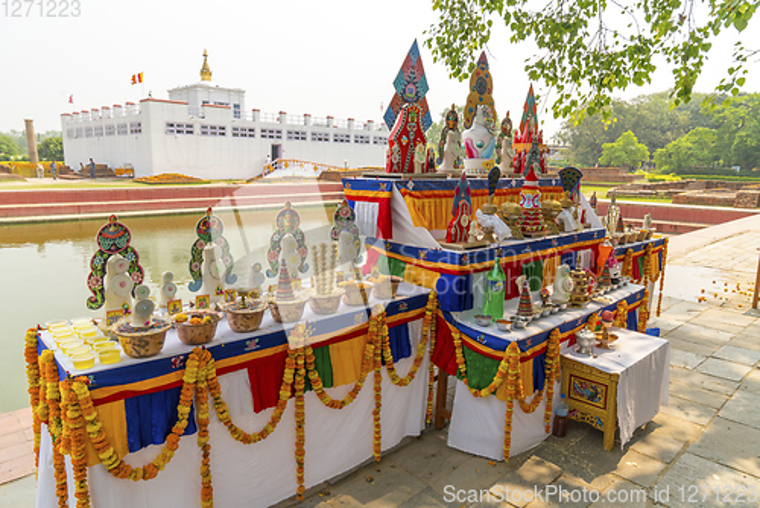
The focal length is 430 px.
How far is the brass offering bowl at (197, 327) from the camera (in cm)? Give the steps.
Opposite edges: (173, 324), (217, 324)
Real size ≈ 27.0 cm
Size in the image = 217 - 173 = 44 px
Distance from the camera = focal length × real size / size in the image = 430 × 27.0 / 44 = 263.9 cm
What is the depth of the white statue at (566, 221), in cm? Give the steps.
Opposite edges: (562, 209), (573, 231)
Real size ≈ 29.1 cm
Size in the image = √((573 - 562)² + (231 - 209)²) = 25 px
Distance from the camera = focal length × real size / size in the image = 430 × 29.1 / 25 = 500.5 cm
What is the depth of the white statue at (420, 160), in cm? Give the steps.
Opposite edges: (420, 142), (417, 173)
Real size ≈ 32.8 cm
Size in the image = √((420 - 417)² + (173 - 142)²) = 31 px
Distance from the camera = focal length × real size / size in the image = 430 × 32.8 / 31 = 455.0 cm
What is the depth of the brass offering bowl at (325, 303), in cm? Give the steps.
Opposite edges: (308, 300), (340, 300)
Real size ≈ 24.5 cm
Size in the image = 340 - 308 = 32 px
Distance from the camera = focal length × real size / size in the image = 430 × 24.5 / 32 = 329.2 cm
